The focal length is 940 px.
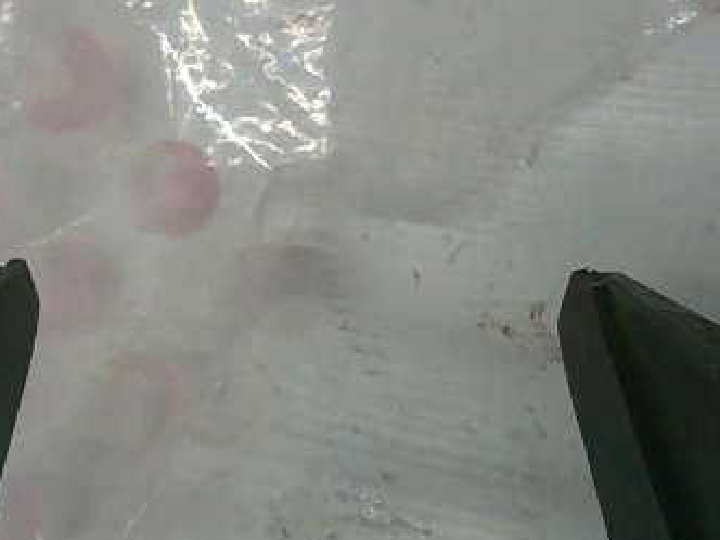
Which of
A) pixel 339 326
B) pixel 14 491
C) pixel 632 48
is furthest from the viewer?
pixel 14 491

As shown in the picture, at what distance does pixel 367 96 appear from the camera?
0.770ft

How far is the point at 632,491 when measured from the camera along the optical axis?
0.128 metres

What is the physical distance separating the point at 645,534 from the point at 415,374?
117mm

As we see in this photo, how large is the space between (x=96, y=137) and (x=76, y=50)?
0.025 metres

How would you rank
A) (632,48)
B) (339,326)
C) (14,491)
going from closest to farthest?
1. (632,48)
2. (339,326)
3. (14,491)

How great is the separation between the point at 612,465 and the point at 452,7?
0.131 meters

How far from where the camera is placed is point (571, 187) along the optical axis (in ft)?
0.745

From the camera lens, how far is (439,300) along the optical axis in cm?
23.6

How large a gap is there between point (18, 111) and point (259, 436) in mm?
111

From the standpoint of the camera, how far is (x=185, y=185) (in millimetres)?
246

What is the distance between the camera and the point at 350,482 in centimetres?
24.4

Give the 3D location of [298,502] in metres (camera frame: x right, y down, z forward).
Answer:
(-0.016, 0.059, 0.247)

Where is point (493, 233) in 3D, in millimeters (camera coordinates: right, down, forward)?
(32, -9, 232)

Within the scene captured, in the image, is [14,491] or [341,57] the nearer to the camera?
[341,57]

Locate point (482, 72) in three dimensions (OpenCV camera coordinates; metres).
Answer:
(0.030, -0.048, 0.229)

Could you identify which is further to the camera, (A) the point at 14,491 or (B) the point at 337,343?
(A) the point at 14,491

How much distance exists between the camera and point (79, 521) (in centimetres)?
26.0

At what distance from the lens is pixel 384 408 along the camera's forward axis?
241mm

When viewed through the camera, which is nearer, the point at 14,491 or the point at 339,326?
the point at 339,326

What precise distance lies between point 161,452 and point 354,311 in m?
0.065

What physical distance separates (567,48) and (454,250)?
0.183ft

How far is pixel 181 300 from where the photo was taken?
0.817 feet
